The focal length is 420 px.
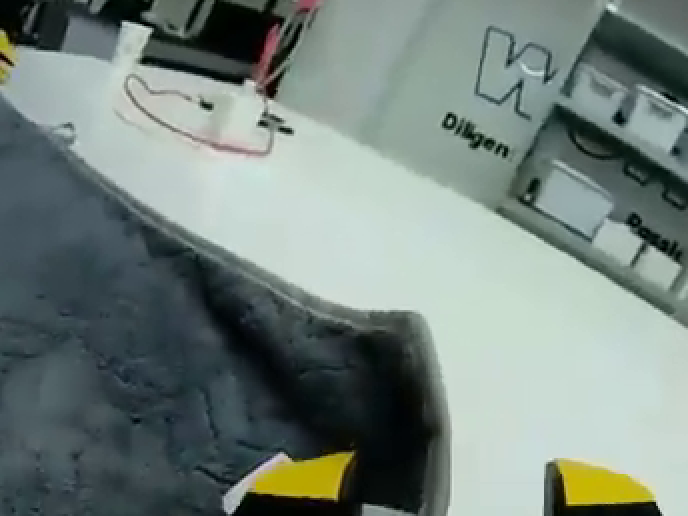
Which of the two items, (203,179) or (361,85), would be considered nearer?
(203,179)

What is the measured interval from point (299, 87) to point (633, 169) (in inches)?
85.40

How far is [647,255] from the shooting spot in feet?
5.692

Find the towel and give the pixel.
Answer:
(413, 371)

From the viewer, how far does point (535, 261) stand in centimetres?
59.2

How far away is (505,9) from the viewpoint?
85.31 inches

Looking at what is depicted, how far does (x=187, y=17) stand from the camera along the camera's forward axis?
3.867 metres

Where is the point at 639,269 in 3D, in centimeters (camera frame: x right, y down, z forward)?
(147.0, 5.0, 175.8)

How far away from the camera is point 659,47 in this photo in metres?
1.431

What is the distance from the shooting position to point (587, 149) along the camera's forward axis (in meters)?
2.110

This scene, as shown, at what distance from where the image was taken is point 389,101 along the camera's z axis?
2.571 metres

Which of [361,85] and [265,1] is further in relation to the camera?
[265,1]

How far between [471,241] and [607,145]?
2125 mm

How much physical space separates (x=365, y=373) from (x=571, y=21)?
2731 millimetres

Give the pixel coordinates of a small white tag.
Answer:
[241, 487]

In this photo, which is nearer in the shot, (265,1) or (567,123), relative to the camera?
(567,123)

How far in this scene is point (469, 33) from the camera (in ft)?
7.509

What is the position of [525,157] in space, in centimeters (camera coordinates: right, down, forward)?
(102.6, -59.8, 224.0)

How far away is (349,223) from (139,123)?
257 millimetres
